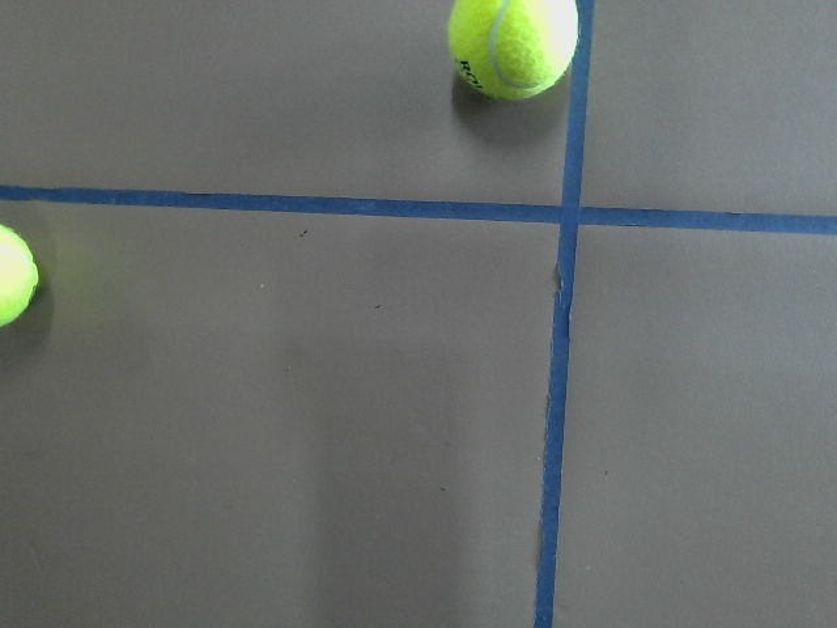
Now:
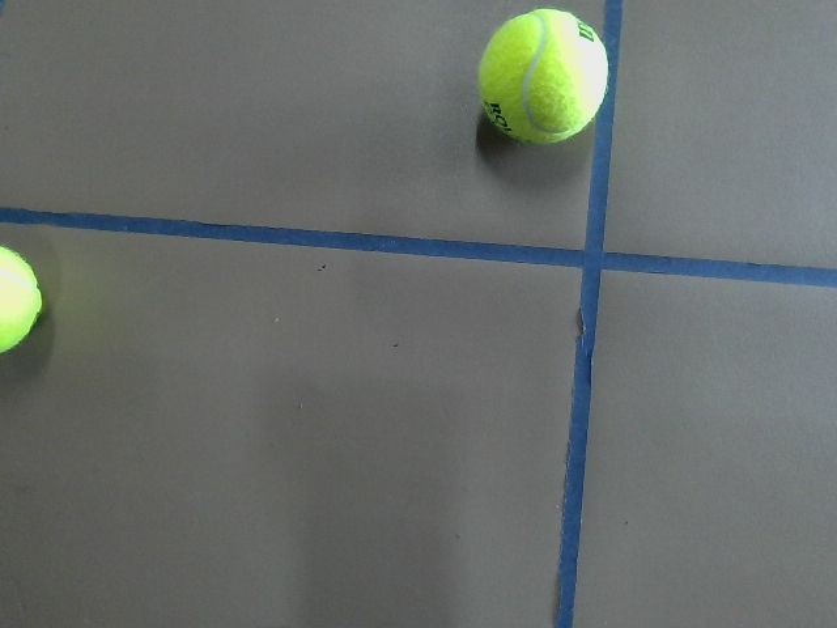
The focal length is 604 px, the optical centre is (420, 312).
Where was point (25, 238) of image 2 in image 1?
[20, 215]
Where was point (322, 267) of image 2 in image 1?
[304, 232]
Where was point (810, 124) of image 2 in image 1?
[789, 68]
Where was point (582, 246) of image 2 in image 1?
[559, 202]
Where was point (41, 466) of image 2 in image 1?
[48, 432]
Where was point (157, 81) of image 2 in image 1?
[137, 54]
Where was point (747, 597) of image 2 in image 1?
[725, 541]
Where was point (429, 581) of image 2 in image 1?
[417, 531]
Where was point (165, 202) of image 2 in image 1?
[150, 173]
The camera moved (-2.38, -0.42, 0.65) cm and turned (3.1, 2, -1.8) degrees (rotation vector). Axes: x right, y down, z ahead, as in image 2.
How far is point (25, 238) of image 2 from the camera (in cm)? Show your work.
Match in image 1: (20, 215)
Lens distortion: small
With the camera's turn undone = (20, 215) rotated by (-3.1, -2, 1.8) degrees = (-5, 233)
Parallax in x = -5 - 25 = -30 px
Pixels from centre = -5 - 420 = -425 px
Depth = (focal length · move right - pixels from centre · move ahead) / parallax = (604 · (-2.38) - (-425) · 0.65) / (-30) = (-1437.52 - (-276.25)) / (-30) = -1161.27 / (-30) = 38.7 cm
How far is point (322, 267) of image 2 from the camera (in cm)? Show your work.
Match in image 1: (304, 232)
Lens distortion: small
With the camera's turn undone = (304, 232) rotated by (-3.1, -2, 1.8) degrees = (285, 261)
Parallax in x = 285 - 322 = -37 px
Pixels from centre = 285 - 420 = -135 px
Depth = (focal length · move right - pixels from centre · move ahead) / parallax = (604 · (-2.38) - (-135) · 0.65) / (-37) = (-1437.52 - (-87.75)) / (-37) = -1349.77 / (-37) = 36.5 cm
